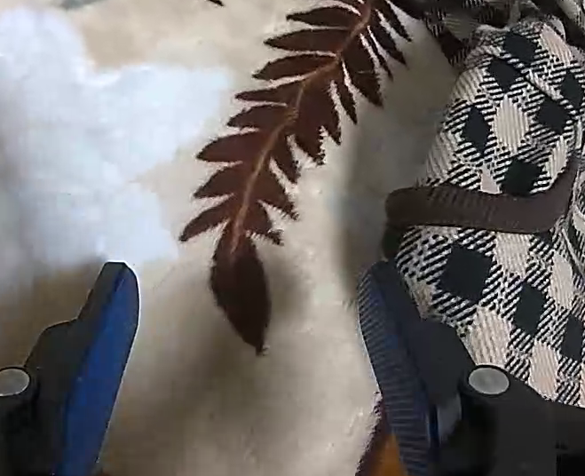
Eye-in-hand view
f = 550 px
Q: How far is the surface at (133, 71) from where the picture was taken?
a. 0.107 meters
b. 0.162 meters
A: b
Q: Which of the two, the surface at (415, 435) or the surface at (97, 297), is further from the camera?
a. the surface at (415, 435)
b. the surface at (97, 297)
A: b
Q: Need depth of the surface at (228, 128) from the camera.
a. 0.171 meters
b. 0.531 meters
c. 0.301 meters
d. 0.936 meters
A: a
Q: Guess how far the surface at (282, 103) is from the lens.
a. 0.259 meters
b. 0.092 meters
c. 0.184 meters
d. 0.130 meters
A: c
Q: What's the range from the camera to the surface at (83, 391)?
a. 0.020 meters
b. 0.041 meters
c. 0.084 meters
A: c
